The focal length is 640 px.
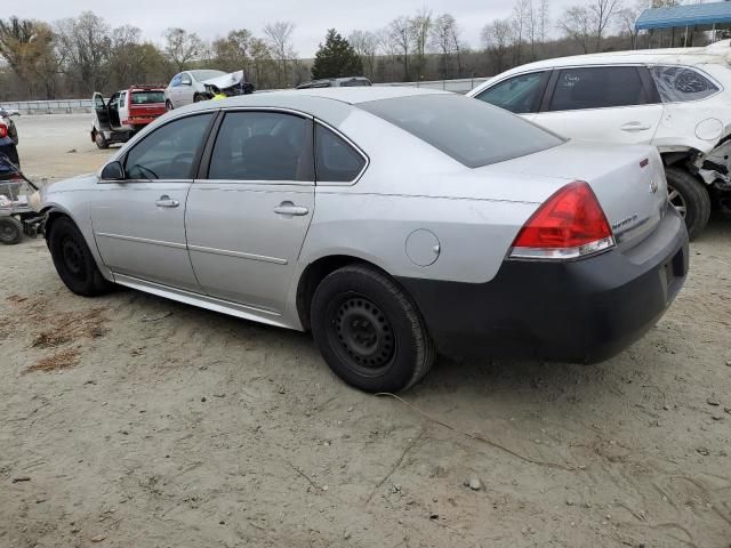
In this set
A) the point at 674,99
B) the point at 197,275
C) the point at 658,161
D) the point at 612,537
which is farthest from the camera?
the point at 674,99

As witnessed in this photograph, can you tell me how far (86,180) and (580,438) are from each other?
3.94 metres

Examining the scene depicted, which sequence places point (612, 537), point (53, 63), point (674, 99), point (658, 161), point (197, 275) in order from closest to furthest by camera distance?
point (612, 537), point (658, 161), point (197, 275), point (674, 99), point (53, 63)

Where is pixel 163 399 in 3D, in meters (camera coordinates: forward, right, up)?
(3.54, -1.12, -0.69)

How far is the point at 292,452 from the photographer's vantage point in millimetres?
2982

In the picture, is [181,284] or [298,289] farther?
[181,284]

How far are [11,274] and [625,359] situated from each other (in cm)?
547

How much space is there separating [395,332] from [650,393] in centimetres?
137

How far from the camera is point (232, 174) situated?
380 centimetres

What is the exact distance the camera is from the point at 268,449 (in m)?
3.02

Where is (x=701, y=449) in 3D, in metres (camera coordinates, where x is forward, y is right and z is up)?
(2.82, 1.48, -0.77)

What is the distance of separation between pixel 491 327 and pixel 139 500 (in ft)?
5.53

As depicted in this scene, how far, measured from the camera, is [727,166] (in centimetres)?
555

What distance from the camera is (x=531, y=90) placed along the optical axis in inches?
264

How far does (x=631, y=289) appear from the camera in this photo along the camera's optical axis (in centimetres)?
271

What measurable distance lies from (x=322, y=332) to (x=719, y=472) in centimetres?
195

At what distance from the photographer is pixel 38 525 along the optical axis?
261 centimetres

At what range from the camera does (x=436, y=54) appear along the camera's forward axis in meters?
59.3

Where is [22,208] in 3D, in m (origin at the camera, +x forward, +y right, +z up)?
(7.36, -3.96, 0.76)

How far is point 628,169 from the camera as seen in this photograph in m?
3.01

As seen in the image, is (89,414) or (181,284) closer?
(89,414)

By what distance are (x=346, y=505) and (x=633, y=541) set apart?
3.58 ft

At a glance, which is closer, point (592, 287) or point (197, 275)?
point (592, 287)
